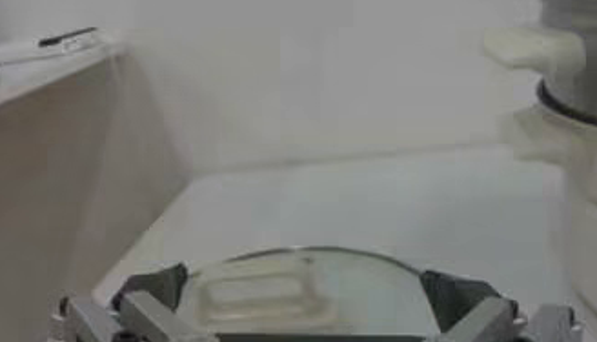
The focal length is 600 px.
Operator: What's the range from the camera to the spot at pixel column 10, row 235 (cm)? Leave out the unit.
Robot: 95.8
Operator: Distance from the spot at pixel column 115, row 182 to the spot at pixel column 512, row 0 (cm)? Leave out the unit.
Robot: 59.7
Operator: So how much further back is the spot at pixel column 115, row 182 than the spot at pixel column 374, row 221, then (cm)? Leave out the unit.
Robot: 26.1
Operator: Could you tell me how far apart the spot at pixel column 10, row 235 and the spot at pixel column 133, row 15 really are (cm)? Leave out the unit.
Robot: 42.6
